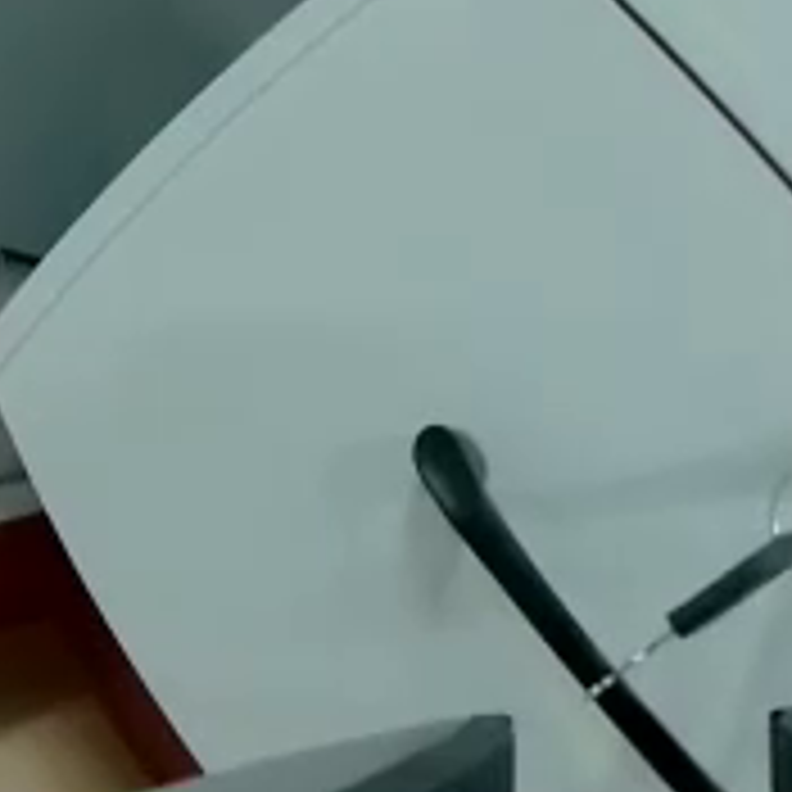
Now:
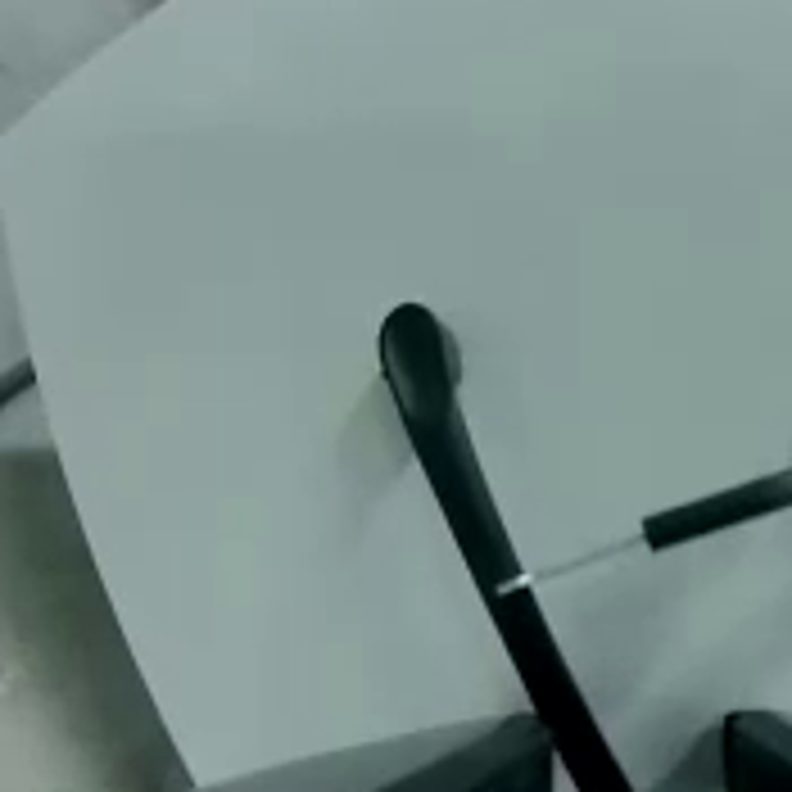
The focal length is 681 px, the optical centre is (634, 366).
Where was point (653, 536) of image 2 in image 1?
moved
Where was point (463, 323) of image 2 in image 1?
moved
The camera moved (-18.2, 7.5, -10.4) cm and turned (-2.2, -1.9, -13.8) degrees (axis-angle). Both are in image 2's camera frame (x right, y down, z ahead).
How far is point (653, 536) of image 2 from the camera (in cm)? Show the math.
In image 1: it moved, so can't triangulate
Estimated depth ≈ 11.3 cm
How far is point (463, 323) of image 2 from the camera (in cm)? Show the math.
In image 1: it moved, so can't triangulate
Estimated depth ≈ 11.7 cm
